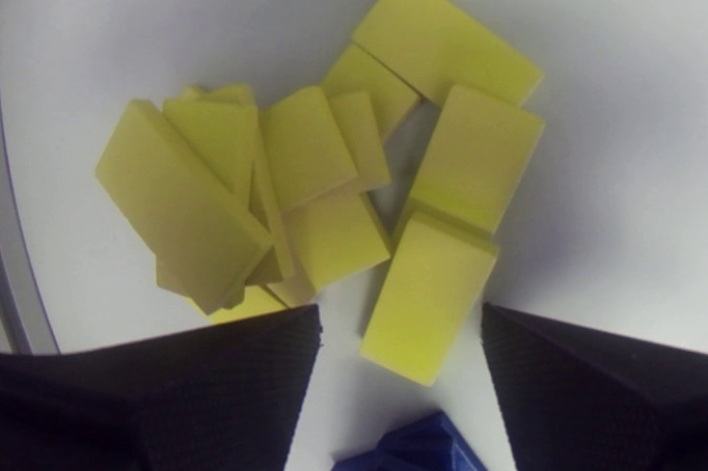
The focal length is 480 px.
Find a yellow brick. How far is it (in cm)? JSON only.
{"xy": [418, 35], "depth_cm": 10.6}
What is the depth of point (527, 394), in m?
0.098
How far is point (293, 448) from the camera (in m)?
0.133
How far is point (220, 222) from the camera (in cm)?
8.5
